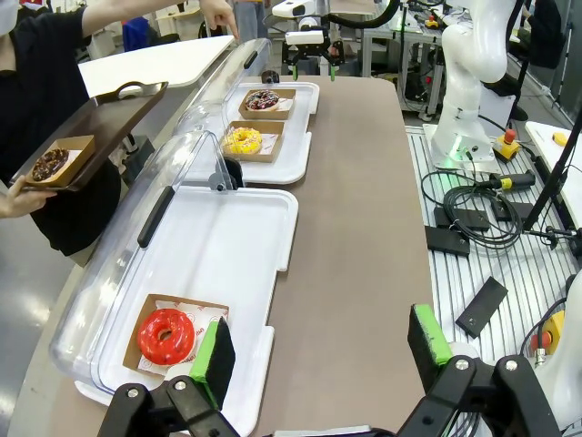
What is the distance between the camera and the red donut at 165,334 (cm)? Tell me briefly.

Somewhere near 44.7 centimeters.

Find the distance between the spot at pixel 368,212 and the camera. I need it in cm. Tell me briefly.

The spot at pixel 368,212 sits about 62.2 centimeters away.

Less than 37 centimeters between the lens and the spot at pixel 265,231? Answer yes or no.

no

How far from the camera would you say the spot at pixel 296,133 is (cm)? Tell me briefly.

79.2 centimeters or so.

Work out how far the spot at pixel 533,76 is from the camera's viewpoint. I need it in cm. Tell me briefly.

It's about 305.1 centimeters away.

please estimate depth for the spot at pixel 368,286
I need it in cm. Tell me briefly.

I'd say 51.9 centimeters.

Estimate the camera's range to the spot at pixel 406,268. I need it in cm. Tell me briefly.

Its depth is about 53.7 centimeters.

